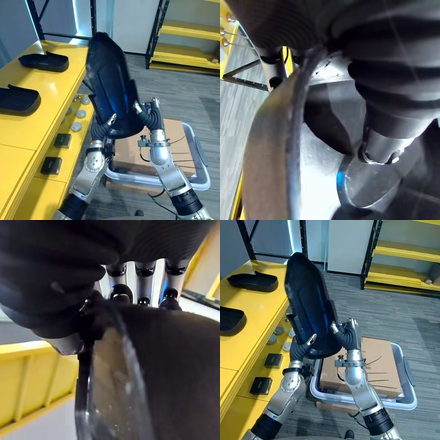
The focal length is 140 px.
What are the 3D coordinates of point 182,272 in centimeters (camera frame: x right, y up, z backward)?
(5.6, 4.5, -10.5)

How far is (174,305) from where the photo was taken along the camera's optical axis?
12.0cm

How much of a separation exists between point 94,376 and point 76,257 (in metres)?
0.054

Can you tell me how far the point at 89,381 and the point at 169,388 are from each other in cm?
4.6

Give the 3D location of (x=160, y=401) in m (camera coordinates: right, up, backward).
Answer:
(0.016, -0.023, -0.043)

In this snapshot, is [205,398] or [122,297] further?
[122,297]

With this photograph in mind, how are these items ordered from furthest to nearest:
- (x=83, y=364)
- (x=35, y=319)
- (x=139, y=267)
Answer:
(x=139, y=267)
(x=83, y=364)
(x=35, y=319)

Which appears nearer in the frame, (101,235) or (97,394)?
(101,235)

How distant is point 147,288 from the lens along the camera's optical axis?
133mm

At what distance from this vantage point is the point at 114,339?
0.213ft

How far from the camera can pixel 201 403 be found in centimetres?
4.3

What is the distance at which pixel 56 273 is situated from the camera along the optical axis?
0.051 meters

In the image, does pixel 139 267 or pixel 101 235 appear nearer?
pixel 101 235

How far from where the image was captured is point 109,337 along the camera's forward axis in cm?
6.9

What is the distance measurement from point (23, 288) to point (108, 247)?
33mm

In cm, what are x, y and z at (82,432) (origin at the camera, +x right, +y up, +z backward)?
(-1.6, -5.8, -7.8)

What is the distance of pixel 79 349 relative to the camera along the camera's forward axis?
90 mm

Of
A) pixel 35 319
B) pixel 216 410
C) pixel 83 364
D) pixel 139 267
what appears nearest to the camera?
pixel 216 410

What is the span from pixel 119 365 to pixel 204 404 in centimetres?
3.3

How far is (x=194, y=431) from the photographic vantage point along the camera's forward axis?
3.9 centimetres

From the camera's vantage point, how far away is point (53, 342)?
0.082 metres

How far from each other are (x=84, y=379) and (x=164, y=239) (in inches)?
3.23

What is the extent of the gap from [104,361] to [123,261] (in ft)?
0.176
